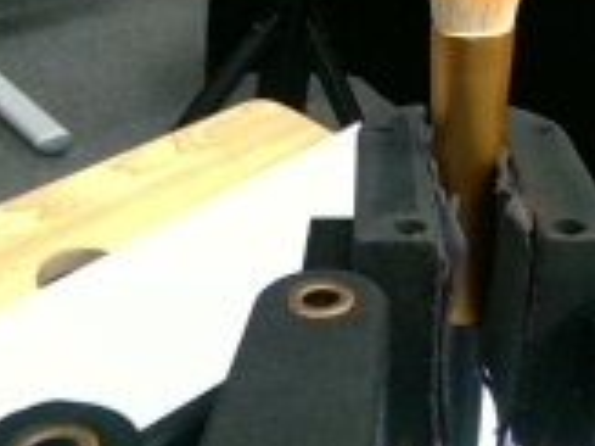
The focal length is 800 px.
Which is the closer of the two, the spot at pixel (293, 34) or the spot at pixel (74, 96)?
spot at pixel (293, 34)
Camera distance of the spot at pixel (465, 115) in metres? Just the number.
0.09
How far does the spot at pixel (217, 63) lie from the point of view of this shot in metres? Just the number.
1.58
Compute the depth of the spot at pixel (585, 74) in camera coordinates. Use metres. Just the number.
1.16
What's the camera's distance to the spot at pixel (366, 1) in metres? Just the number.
1.44
